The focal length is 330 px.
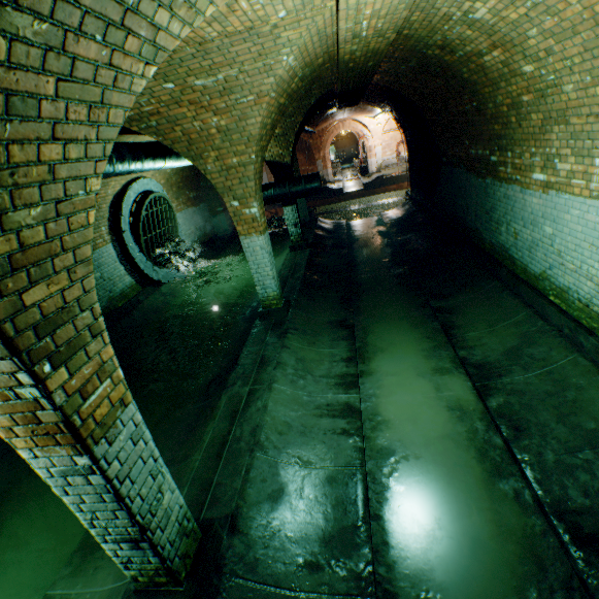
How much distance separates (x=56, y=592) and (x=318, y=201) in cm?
2741

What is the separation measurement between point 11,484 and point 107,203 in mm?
7111

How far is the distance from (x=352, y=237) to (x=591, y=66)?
10.2m

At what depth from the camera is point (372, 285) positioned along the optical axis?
29.0 ft

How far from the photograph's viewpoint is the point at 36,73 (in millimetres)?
1343

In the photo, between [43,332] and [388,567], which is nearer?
[43,332]

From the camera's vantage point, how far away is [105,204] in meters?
9.25

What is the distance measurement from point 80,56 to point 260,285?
547 cm

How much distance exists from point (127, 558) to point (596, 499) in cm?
411

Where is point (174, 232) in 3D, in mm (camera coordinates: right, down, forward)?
(-4605, -2462, 12271)

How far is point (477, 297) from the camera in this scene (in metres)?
6.58

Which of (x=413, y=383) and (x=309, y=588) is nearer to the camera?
(x=309, y=588)

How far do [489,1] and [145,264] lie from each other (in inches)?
388

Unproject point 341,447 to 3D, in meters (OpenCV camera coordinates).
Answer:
(0.54, 1.89, 4.16)

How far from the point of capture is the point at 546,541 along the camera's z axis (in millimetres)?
2934

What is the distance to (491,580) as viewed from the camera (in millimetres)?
2769

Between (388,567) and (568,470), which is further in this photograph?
(568,470)

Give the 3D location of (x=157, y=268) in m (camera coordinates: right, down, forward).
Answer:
(-4.68, -1.01, 10.92)

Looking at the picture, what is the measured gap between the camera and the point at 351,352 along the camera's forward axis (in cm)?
604

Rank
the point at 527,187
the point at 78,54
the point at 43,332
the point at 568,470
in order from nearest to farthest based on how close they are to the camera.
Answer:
the point at 78,54
the point at 43,332
the point at 568,470
the point at 527,187

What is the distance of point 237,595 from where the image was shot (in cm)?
273

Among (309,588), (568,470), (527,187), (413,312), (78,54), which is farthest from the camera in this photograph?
(413,312)

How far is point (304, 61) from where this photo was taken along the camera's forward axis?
475 cm
